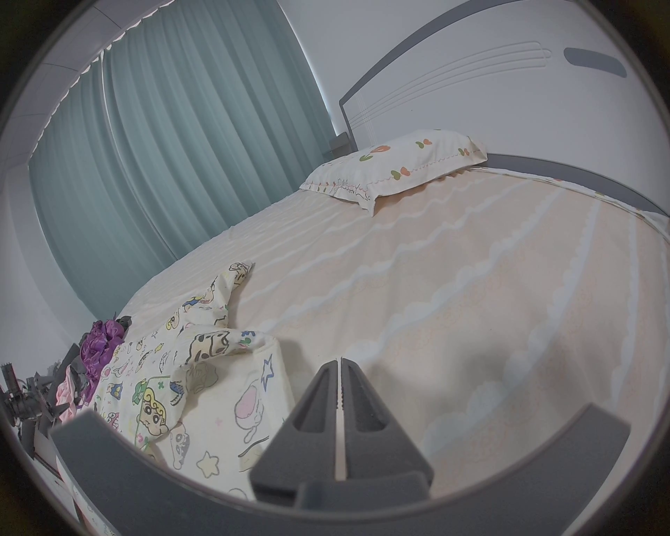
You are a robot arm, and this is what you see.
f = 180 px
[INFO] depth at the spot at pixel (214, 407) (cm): 11.0
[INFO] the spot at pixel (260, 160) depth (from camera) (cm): 117.1
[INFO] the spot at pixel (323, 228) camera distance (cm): 35.4
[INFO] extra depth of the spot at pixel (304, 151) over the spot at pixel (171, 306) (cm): 94.4
